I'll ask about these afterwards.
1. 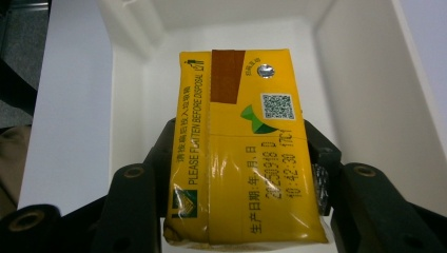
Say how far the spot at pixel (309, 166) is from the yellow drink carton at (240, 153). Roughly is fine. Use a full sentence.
A string stretched from the spot at pixel (309, 166) to the yellow drink carton at (240, 153) would measure 2 centimetres.
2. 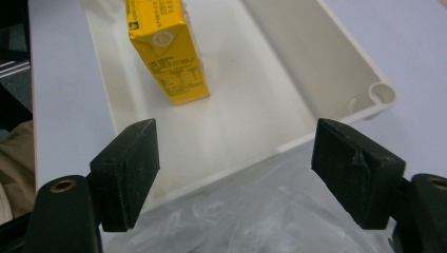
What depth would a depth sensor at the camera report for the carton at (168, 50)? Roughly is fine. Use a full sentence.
Looking through the camera, the carton at (168, 50) is about 17 centimetres away.
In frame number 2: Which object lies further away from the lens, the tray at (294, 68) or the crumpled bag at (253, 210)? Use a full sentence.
Of the two, the tray at (294, 68) and the crumpled bag at (253, 210), the farther is the tray.
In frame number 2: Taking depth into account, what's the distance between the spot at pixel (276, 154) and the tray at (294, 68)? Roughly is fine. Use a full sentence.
A string stretched from the spot at pixel (276, 154) to the tray at (294, 68) would measure 13 centimetres.
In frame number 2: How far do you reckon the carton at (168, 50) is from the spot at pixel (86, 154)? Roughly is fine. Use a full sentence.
The distance separating the carton at (168, 50) and the spot at pixel (86, 154) is roughly 15 centimetres.
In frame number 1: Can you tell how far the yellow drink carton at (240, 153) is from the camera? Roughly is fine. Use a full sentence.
Looking through the camera, the yellow drink carton at (240, 153) is about 8 centimetres away.
